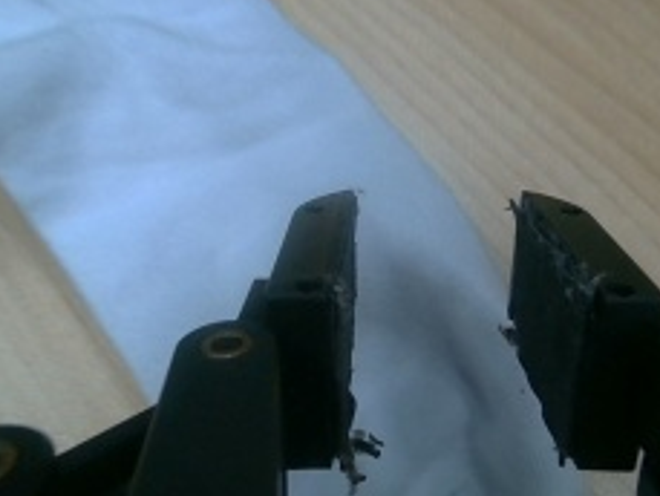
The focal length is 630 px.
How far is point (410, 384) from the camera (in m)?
0.132
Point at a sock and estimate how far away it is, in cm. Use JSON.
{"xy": [105, 59], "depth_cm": 16.4}
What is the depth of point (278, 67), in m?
0.170
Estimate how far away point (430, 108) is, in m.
0.173
